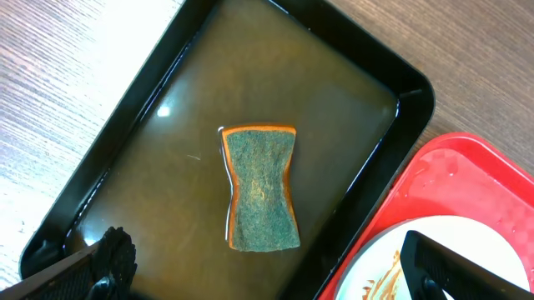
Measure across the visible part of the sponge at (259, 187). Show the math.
Actual size ≈ 9.3 cm
Endpoints: (257, 125), (261, 250)
Apparent size = √((261 − 257)² + (250 − 125)²) = 125 px
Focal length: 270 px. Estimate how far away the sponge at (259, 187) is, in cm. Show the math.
Distance = focal length × actual size / apparent size = 270 × 9.3 / 125 = 20.1 cm
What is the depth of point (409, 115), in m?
0.215
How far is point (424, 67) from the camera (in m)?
0.240
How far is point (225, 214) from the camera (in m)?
0.223
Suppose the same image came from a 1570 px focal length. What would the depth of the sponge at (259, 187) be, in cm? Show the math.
Distance = focal length × actual size / apparent size = 1570 × 9.3 / 125 = 116.8 cm
